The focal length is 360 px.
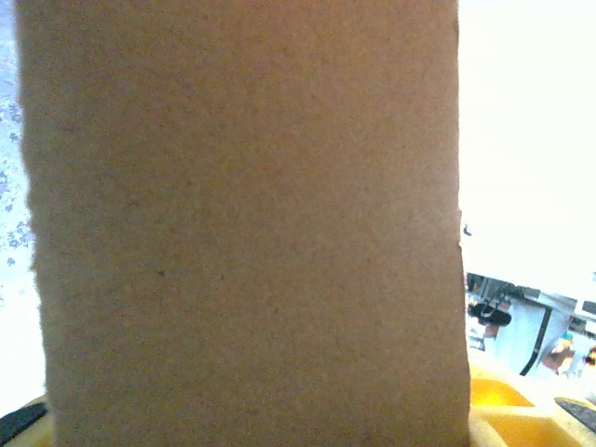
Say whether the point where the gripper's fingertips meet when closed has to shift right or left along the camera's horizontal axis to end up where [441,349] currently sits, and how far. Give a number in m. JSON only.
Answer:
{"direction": "right", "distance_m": 0.022}

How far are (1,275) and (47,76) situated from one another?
0.710 m

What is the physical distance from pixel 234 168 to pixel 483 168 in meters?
0.243

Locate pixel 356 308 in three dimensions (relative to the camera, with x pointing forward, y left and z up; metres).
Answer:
(0.057, -0.009, -0.013)

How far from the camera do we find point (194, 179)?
54 millimetres

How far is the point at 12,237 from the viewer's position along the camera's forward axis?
1.939ft

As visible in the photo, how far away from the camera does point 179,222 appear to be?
54mm

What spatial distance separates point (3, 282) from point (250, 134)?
2.388 feet

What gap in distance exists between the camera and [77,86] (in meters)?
0.052

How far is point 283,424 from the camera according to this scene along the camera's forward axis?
5.7cm

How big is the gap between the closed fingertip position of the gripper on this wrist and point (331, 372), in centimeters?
3.9

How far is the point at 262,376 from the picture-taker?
0.184 ft

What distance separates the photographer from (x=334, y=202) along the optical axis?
5.6 centimetres

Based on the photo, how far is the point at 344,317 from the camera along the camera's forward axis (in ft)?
0.186

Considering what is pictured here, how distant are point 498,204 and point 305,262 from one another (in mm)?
312

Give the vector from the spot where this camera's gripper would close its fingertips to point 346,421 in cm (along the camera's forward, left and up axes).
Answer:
(-3.5, -0.7, 0.4)

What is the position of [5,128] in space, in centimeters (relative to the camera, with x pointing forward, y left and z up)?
(57.3, 46.8, 15.3)

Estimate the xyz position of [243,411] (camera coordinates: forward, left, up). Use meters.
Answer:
(0.056, 0.009, -0.029)

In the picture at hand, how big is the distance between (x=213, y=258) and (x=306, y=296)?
1.5 cm

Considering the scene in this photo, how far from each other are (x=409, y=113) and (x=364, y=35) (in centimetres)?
1.3

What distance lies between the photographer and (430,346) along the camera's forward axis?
5.8 cm
